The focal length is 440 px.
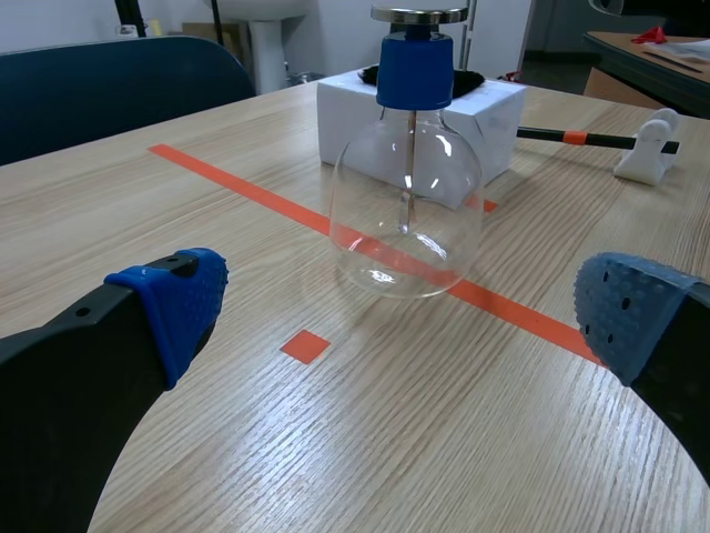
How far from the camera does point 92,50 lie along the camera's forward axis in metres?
0.521

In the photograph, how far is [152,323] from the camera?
88 millimetres

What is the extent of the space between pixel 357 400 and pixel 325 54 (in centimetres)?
256.9

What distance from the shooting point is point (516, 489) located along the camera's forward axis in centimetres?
17.8

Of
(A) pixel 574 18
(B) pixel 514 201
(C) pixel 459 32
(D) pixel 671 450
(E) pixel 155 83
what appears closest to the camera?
(D) pixel 671 450

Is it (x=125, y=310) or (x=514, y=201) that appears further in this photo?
(x=514, y=201)

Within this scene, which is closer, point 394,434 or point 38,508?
point 38,508

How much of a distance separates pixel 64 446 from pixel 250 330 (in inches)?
7.17

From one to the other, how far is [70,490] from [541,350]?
227mm

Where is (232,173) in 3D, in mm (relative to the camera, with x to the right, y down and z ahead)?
(-119, -95, 411)

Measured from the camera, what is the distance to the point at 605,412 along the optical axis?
209 millimetres

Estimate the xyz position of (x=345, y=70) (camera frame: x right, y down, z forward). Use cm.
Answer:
(-7.5, -116.3, 247.7)

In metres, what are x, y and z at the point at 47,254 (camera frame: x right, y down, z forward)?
(-0.217, -0.014, 0.301)

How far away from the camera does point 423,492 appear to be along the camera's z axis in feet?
0.578

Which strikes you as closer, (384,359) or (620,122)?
(384,359)

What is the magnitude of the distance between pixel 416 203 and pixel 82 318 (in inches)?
7.23

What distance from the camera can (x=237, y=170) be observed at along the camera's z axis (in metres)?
0.418

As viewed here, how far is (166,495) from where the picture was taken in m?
0.172

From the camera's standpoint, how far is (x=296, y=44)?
2391 mm

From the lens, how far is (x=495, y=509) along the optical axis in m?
0.171

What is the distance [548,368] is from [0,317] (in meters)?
0.310

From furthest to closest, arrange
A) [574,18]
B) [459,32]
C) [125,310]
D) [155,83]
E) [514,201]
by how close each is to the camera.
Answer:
[574,18], [459,32], [155,83], [514,201], [125,310]

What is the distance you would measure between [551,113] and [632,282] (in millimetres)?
586
